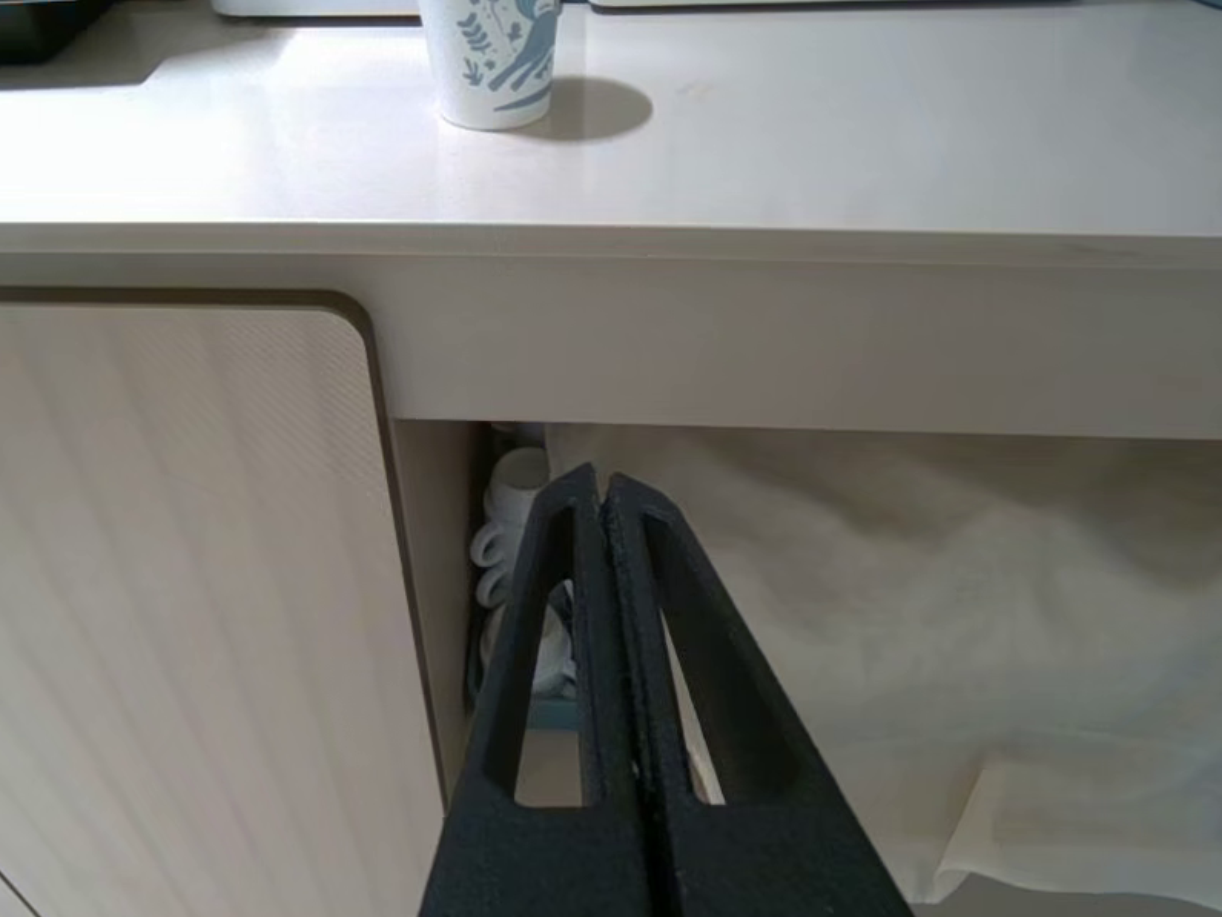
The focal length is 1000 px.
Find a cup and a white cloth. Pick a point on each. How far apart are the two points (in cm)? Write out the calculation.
Cup: at (496, 86), depth ≈ 44.5 cm
White cloth: at (1132, 647), depth ≈ 68.8 cm
Offset in the image plane ≈ 51.5 cm
Depth offset = 68.8 - 44.5 = 24.3 cm
Straight-line distance = √(offset in the image plane² + depth offset²) = √(51.5² + 24.3²) = 56.9 cm
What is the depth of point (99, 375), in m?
0.462
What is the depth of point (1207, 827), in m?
0.715
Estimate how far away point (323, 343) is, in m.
0.440
